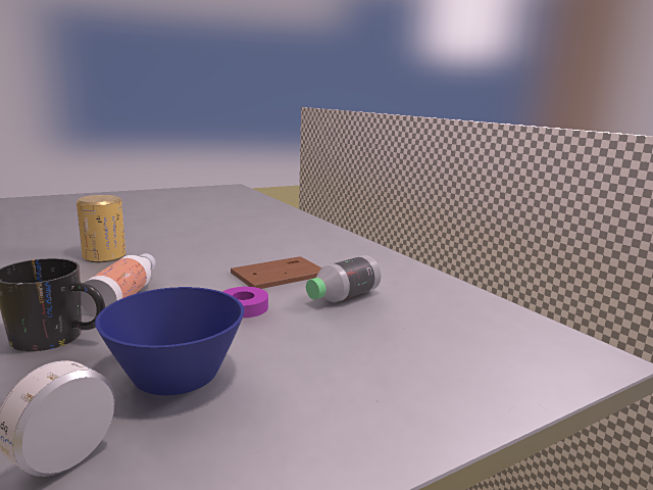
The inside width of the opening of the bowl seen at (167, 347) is 14 centimeters.
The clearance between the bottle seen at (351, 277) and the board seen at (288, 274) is 6 centimeters.
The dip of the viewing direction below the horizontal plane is 17 degrees.
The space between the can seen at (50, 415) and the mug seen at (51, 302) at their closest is 16 centimeters.
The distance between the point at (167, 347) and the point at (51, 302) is 21 centimeters.
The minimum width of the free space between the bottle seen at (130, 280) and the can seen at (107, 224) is 10 centimeters.
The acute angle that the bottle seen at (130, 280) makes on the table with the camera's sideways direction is 85 degrees.
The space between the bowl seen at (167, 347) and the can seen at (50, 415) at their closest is 4 centimeters.
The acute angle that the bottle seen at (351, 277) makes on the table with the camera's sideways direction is 43 degrees.
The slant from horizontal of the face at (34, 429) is 90 degrees.
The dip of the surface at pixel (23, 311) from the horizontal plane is 86 degrees.
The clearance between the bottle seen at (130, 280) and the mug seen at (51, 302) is 2 centimeters.
